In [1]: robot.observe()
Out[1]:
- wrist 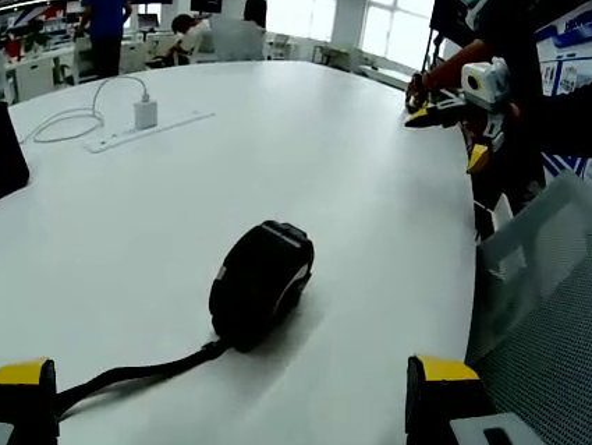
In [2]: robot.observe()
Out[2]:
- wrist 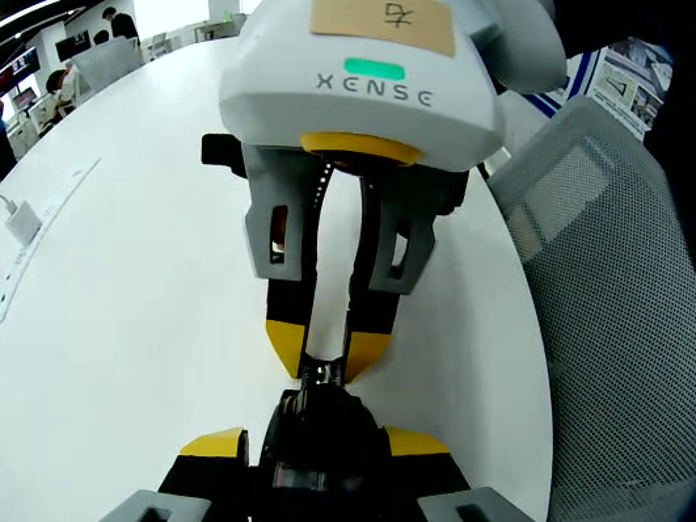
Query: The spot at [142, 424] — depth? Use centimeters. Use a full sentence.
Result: The camera depth at the spot at [142, 424] is 12.1 centimetres.
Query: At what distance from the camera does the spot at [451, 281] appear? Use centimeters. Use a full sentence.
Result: The camera is separated from the spot at [451, 281] by 22.3 centimetres.
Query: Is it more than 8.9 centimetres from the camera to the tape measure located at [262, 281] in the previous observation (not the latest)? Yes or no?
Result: yes
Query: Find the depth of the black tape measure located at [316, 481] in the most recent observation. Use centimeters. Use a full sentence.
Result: Measured from the camera, the black tape measure located at [316, 481] in the most recent observation is 6.2 centimetres away.
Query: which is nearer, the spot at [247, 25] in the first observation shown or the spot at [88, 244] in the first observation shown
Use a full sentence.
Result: Looking at the spot at [247, 25] in the first observation shown and the spot at [88, 244] in the first observation shown, the camera sits closer to the spot at [88, 244] in the first observation shown.
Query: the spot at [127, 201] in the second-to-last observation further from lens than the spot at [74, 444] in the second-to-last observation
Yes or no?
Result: yes
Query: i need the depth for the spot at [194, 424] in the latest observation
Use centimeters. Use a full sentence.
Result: From where the picture was taken, the spot at [194, 424] in the latest observation is about 13.1 centimetres away.
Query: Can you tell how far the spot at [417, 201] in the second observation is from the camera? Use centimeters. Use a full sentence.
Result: Measured from the camera, the spot at [417, 201] in the second observation is 11.5 centimetres away.
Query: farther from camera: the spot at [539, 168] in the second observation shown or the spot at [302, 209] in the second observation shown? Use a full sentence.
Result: Comparing the spot at [302, 209] in the second observation shown and the spot at [539, 168] in the second observation shown, the more distant object is the spot at [539, 168] in the second observation shown.
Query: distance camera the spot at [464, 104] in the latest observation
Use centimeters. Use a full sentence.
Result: The spot at [464, 104] in the latest observation sits 4.2 centimetres from the camera.
